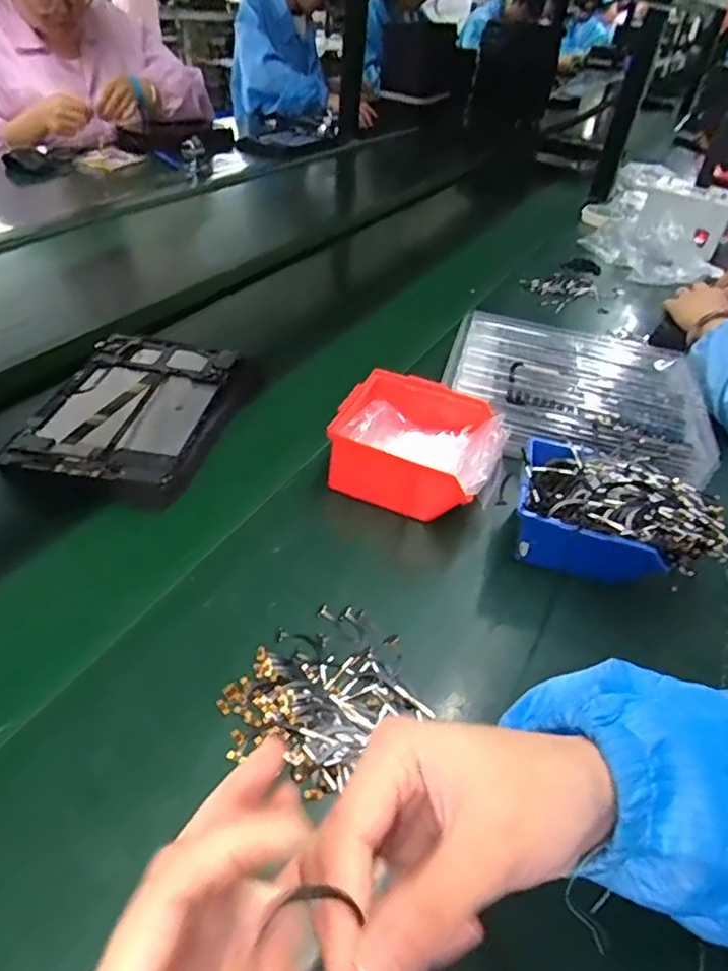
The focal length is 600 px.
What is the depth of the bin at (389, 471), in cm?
56.0
